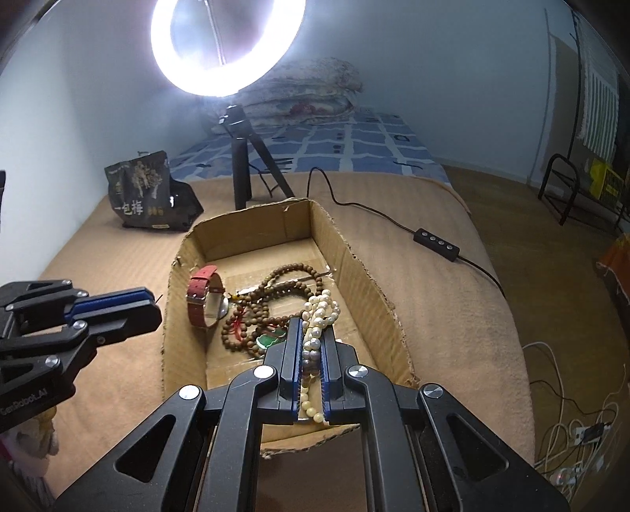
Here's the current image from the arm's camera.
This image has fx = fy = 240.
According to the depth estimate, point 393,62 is 99.9 cm from the camera.
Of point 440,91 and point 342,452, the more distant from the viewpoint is point 440,91.
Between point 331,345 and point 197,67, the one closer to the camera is point 331,345.
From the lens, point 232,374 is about 19.7 cm away.
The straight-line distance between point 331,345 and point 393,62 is 157.7 cm.
